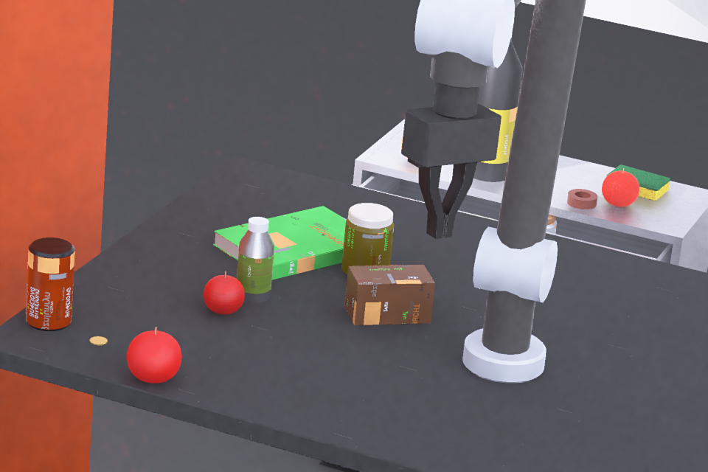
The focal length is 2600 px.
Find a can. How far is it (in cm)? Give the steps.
Location: (49, 284)
Edge pixels: (48, 330), (52, 238)
Span in the image = √((52 − 48)² + (330 − 238)²) = 92 px
True span ≈ 13.3 cm
Distance from the camera = focal length × true span / span in the image = 2600 × 13.3 / 92 = 375.9 cm
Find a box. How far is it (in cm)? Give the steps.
Location: (389, 294)
Edge pixels: (345, 295), (433, 294)
Span in the image = √((433 − 345)² + (295 − 294)²) = 88 px
True span ≈ 13.1 cm
Distance from the camera = focal length × true span / span in the image = 2600 × 13.1 / 88 = 387.0 cm
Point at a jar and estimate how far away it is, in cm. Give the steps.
Location: (367, 236)
Edge pixels: (365, 265), (371, 203)
Span in the image = √((371 − 365)² + (265 − 203)²) = 62 px
True span ≈ 9.7 cm
Distance from the camera = focal length × true span / span in the image = 2600 × 9.7 / 62 = 406.8 cm
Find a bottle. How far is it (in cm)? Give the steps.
Location: (256, 261)
Edge pixels: (252, 301), (258, 217)
Span in the image = √((258 − 252)² + (301 − 217)²) = 84 px
True span ≈ 12.9 cm
Distance from the camera = focal length × true span / span in the image = 2600 × 12.9 / 84 = 399.3 cm
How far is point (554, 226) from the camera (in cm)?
514.1
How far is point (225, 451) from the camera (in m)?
5.405
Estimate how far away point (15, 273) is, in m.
4.304
